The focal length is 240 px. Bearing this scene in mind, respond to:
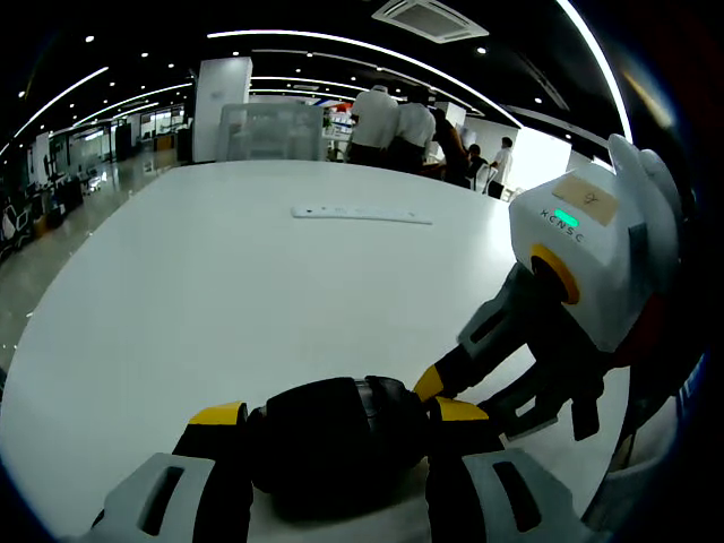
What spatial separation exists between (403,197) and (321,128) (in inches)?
23.34

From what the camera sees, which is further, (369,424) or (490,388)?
(490,388)

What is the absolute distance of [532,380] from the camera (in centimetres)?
9.7

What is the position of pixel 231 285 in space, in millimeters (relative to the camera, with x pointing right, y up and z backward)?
(-126, 2, -235)

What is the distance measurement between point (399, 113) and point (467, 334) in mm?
2765

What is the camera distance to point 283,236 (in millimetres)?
335

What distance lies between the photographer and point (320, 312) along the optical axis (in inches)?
9.04

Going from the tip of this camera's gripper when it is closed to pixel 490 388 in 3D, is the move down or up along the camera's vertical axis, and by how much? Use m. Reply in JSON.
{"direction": "down", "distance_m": 0.038}

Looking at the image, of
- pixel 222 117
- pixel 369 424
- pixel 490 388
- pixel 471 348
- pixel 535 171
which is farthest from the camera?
pixel 535 171

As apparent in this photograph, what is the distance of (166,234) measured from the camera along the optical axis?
0.958 ft

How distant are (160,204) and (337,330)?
492 millimetres

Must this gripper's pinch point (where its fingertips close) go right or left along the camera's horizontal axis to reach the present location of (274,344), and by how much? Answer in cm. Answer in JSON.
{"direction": "left", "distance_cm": 6.6}

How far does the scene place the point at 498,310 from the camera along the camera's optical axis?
0.126 metres

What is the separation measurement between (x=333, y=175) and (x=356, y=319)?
0.603 m

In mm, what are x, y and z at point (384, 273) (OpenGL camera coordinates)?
(44, 18, -304)

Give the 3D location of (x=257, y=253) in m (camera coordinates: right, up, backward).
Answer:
(-0.117, 0.043, -0.289)

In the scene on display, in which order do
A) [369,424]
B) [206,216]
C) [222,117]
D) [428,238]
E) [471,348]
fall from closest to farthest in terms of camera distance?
1. [369,424]
2. [471,348]
3. [206,216]
4. [428,238]
5. [222,117]

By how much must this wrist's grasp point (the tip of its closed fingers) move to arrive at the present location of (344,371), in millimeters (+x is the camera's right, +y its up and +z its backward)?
(-7, -9, -68)

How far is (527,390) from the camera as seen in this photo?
97 millimetres

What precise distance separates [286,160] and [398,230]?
0.673 metres

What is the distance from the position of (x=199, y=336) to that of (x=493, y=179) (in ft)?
15.477

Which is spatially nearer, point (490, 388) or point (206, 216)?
point (490, 388)

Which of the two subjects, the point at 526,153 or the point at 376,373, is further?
the point at 526,153

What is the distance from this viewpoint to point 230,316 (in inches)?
8.03

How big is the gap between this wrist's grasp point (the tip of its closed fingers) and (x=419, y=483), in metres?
0.083

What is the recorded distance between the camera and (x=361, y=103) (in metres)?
2.059

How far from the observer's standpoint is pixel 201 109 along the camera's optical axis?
9.848ft
